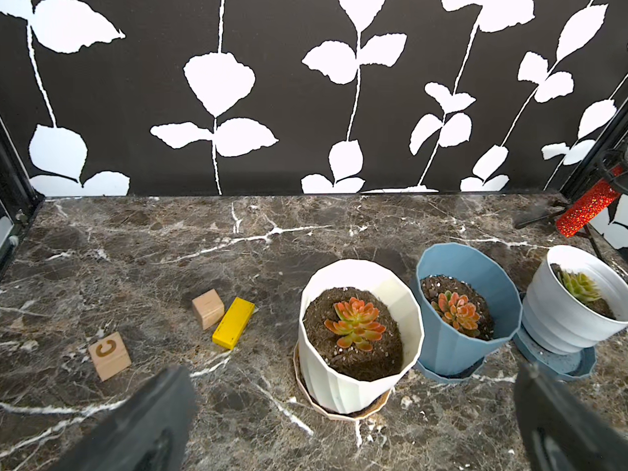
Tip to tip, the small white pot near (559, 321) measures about 6 inches.
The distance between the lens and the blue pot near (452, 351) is 15 inches.
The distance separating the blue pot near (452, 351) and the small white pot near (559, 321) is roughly 8 inches.
